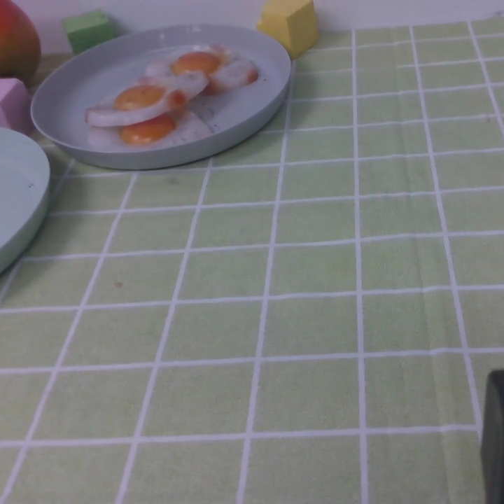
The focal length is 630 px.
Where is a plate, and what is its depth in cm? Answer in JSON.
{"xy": [103, 68], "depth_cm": 51.1}
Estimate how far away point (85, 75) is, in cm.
50.2
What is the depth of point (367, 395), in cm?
27.6
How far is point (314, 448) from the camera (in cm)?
26.0
